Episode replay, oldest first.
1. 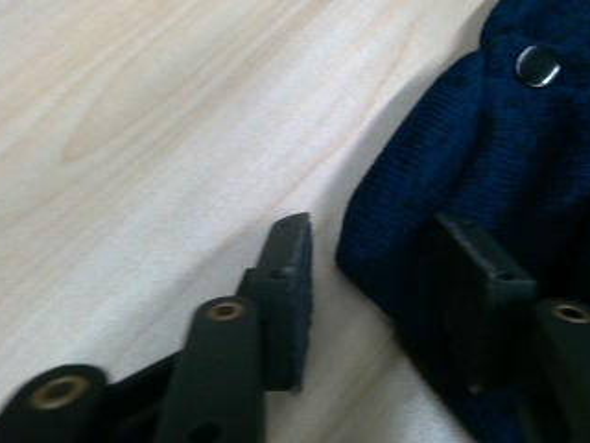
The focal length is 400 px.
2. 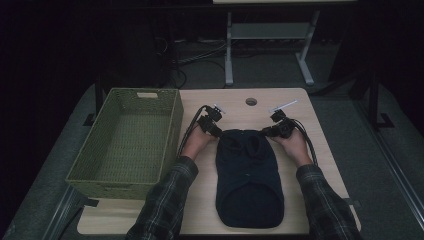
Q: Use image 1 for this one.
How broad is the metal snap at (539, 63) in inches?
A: Maybe 0.5 inches.
